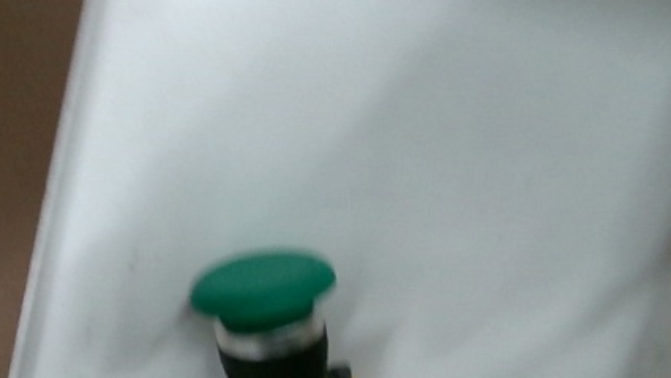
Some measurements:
The green cap @ 266,290 is at a depth of 0.212 m.
Edge to edge, the green cap @ 266,290 spans 0.052 m.
